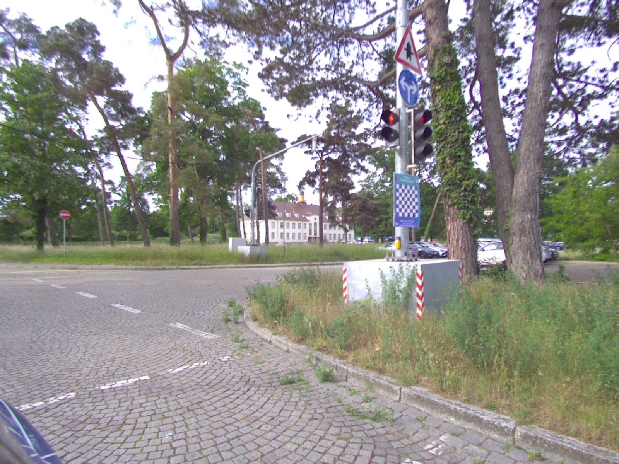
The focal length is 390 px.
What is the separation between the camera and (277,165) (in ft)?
219

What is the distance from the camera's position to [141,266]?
912 inches

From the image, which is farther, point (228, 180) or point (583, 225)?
point (228, 180)

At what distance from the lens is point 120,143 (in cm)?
3410

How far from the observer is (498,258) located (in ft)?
30.2

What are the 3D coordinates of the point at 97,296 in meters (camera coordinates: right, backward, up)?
(-5.70, -10.62, -1.68)

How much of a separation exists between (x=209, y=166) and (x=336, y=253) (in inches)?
513

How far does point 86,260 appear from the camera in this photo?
2453 centimetres

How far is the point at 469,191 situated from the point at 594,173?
76.2ft

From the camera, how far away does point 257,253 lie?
24749mm

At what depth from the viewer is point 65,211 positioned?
30732 mm

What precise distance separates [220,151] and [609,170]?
98.1 ft

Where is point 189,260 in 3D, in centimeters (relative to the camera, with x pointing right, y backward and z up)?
(-734, -2399, -169)

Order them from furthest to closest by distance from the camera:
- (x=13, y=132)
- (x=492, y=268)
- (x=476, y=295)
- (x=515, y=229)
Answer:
(x=13, y=132) > (x=492, y=268) > (x=515, y=229) > (x=476, y=295)

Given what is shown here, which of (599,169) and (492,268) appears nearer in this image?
(492,268)

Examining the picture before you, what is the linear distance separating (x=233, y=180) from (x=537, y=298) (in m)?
33.6

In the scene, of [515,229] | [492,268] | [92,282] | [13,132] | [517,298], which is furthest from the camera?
[13,132]

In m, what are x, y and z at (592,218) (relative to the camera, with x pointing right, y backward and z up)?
(20.35, -27.01, 0.94)

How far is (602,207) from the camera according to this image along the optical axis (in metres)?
22.8

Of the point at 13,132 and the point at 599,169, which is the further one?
the point at 13,132

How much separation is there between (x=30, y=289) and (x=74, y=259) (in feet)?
46.7

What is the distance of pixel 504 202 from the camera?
8830 mm

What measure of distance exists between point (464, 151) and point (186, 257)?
63.5ft
